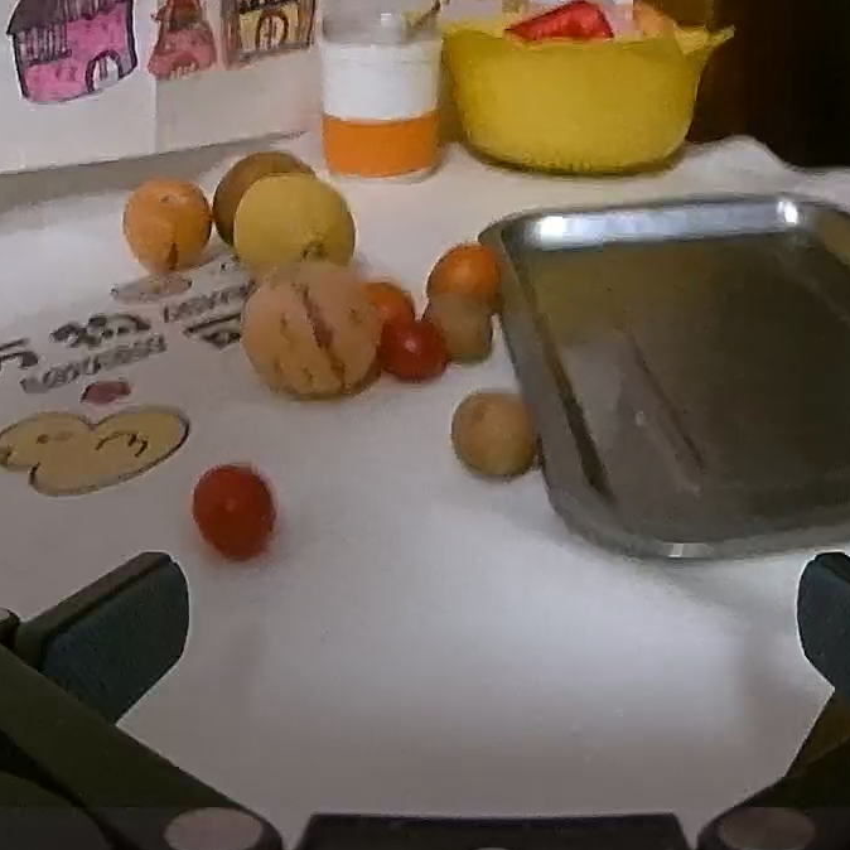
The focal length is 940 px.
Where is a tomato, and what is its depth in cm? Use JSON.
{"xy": [232, 503], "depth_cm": 24.1}
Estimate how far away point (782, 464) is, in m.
0.297
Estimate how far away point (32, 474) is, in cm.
27.7
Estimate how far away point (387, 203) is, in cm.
57.6
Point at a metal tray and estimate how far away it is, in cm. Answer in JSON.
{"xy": [737, 378], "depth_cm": 35.4}
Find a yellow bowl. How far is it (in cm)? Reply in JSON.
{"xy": [555, 105], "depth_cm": 60.3}
